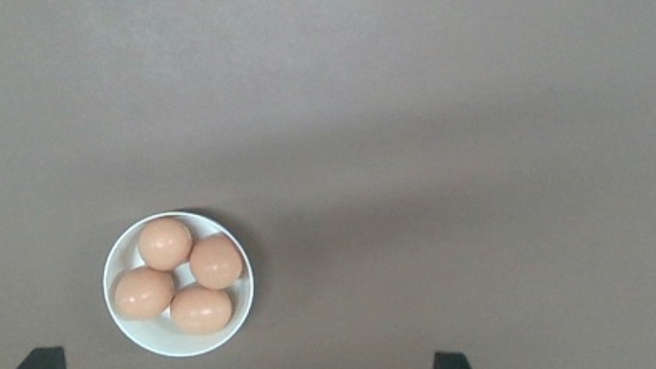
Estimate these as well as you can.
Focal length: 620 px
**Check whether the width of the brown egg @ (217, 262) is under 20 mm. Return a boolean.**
false

